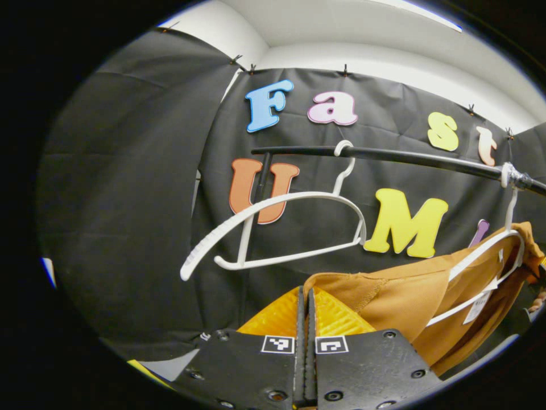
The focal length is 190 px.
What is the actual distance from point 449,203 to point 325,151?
25.87 inches

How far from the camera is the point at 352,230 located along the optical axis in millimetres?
618

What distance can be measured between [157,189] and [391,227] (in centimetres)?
90.7

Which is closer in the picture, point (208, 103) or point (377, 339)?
point (377, 339)

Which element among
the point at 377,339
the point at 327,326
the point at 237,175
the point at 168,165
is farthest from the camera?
the point at 237,175

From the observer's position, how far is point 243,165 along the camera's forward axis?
0.761 meters

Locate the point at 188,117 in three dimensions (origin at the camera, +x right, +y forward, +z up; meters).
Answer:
(-0.385, 0.639, 0.420)

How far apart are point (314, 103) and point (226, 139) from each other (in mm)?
431

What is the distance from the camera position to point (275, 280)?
0.712 metres

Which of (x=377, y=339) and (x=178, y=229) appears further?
(x=178, y=229)

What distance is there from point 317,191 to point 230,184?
0.375 m

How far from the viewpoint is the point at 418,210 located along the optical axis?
52.7 cm

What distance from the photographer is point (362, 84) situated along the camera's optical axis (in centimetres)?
58.8

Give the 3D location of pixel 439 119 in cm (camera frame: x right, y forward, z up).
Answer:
(70.7, 45.9, 45.3)

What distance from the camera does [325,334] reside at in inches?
2.60

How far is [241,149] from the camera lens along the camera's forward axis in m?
0.782

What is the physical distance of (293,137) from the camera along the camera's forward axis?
2.351ft
